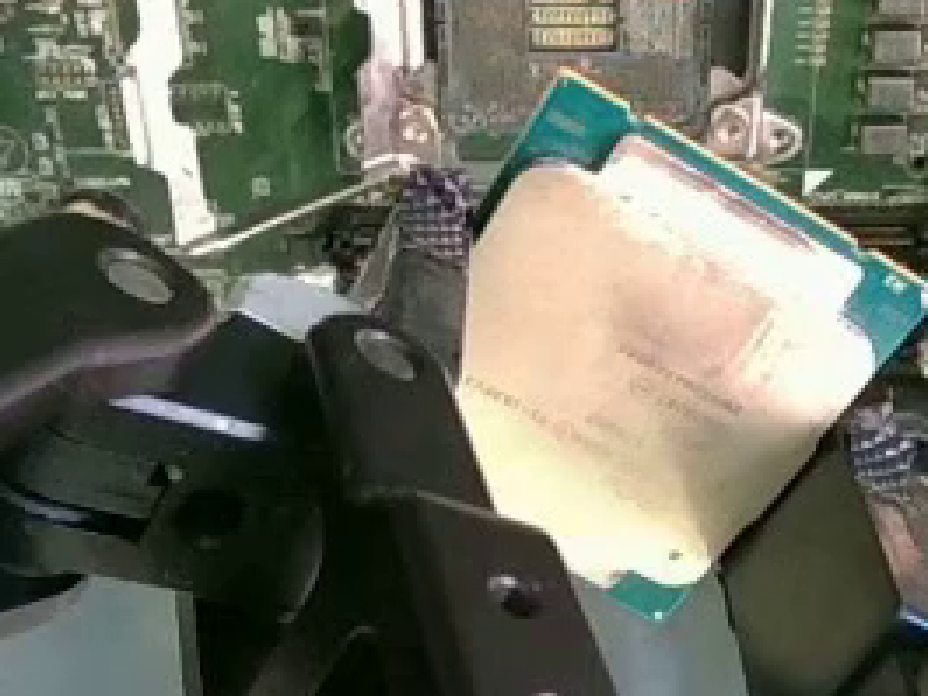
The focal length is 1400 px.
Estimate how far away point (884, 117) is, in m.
0.308
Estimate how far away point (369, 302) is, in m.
0.131
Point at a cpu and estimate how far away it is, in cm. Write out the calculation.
Position in the image: (653, 393)
Endpoints: (471, 249), (808, 462)
Size in pixels = sqrt((808 - 471)^2 + (462 - 249)^2) = 399 px
True size ≈ 4.3 cm
Depth = focal length * true size / size in pixels = 1400 * 4.3 / 399 = 15.1 cm
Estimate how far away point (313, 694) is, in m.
0.092
